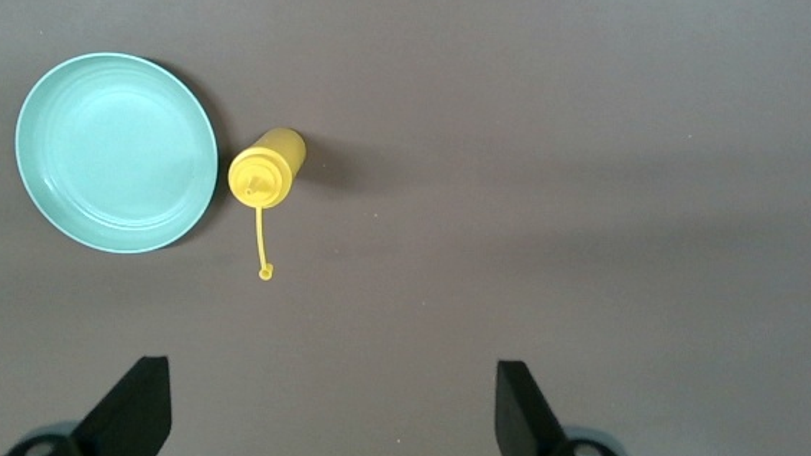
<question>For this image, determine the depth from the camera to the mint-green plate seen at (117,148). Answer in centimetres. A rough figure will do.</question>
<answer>56 cm</answer>
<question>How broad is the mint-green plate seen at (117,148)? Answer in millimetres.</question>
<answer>198 mm</answer>
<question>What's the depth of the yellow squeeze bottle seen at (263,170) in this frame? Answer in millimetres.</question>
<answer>409 mm</answer>
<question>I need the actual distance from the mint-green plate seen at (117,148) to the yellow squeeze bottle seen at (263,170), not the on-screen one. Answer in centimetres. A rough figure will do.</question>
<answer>23 cm</answer>
